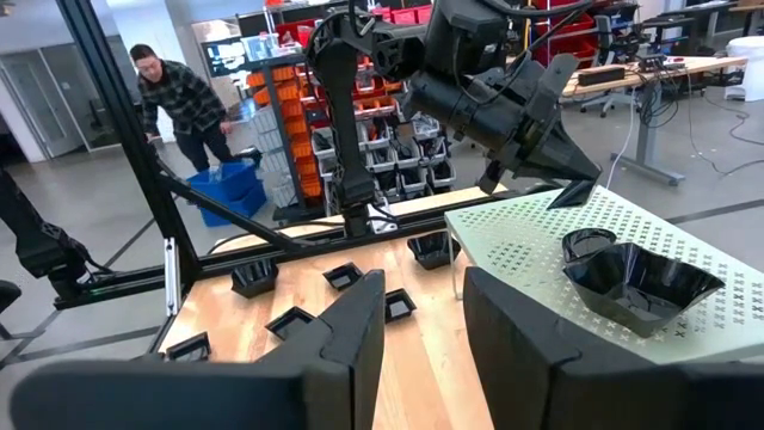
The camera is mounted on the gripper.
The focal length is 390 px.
How far across, left or right, is the small round dish near (x=585, y=245) from the jaws?
Close to 19.9cm right.
How far forward, along the gripper's axis, is the small round dish near (x=585, y=245) from the tips of the jaws?
26.8cm ahead.
